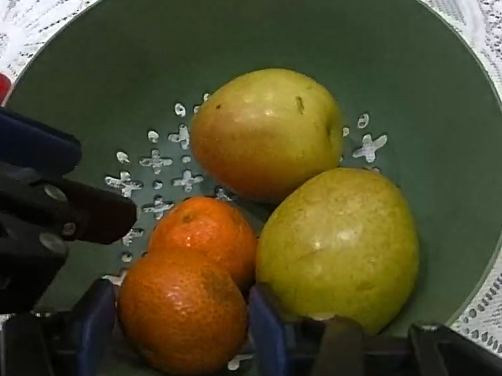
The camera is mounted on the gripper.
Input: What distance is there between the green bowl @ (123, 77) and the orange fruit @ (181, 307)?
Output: 5.5 in
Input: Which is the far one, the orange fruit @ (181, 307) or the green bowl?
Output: the green bowl
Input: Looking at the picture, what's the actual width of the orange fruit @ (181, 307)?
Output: 1.4 in
